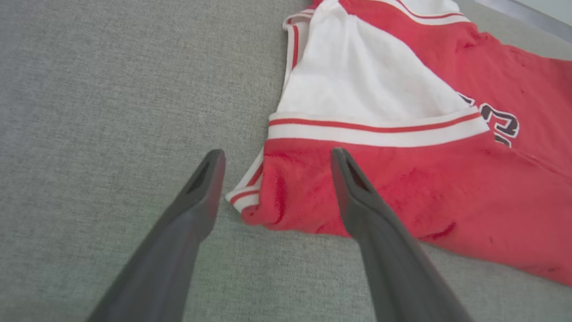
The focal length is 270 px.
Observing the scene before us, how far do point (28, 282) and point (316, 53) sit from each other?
0.639 ft

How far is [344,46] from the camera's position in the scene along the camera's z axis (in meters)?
0.17

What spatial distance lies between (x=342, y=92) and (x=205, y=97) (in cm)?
8.9

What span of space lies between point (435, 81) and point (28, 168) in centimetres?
24.6

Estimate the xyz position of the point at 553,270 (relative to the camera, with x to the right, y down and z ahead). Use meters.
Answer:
(0.180, 0.074, 0.187)

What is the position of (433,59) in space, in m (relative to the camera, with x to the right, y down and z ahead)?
(0.128, -0.088, 0.230)

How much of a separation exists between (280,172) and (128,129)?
8.9cm

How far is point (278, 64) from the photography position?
18.3 centimetres

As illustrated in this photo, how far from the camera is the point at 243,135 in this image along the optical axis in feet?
0.52

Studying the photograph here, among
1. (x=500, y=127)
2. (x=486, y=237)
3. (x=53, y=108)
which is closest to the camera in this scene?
(x=53, y=108)

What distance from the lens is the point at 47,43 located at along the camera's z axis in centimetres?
14.2

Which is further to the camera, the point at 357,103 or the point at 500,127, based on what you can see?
the point at 500,127

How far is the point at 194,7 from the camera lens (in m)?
0.18

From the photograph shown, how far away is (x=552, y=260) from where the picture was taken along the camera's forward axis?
183 millimetres

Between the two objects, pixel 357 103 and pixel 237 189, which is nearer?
pixel 237 189

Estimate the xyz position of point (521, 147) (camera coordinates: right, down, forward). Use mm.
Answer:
(195, -12, 227)

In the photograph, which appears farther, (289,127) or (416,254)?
(289,127)

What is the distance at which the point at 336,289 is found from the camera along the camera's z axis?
0.500 ft

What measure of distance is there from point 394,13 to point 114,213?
256mm

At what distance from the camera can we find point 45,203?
121 mm

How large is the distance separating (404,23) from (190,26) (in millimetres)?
180

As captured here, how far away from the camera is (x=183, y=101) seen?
155mm

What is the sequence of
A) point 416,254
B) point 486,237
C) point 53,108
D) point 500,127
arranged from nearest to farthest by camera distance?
point 416,254 < point 53,108 < point 486,237 < point 500,127
